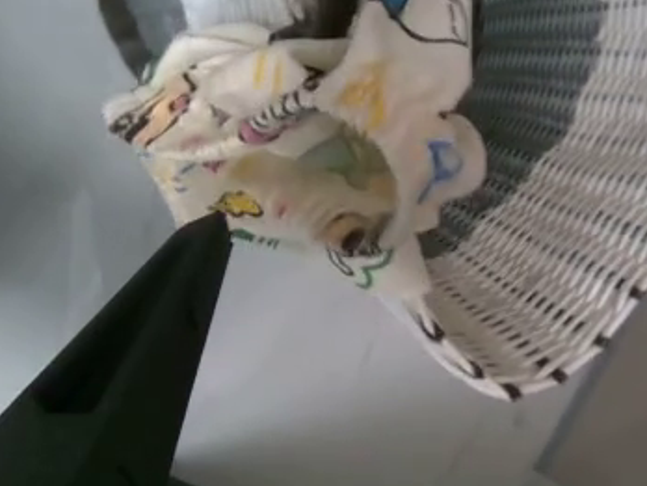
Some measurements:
The distance from the camera to the spot at pixel (608, 395) is 0.90 m.
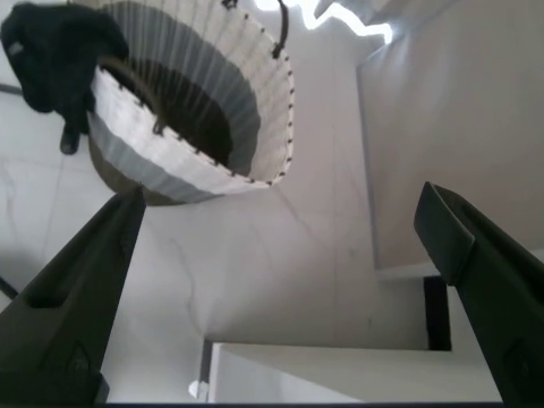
The distance from the camera to the spot at pixel (113, 50) is 0.58 m.
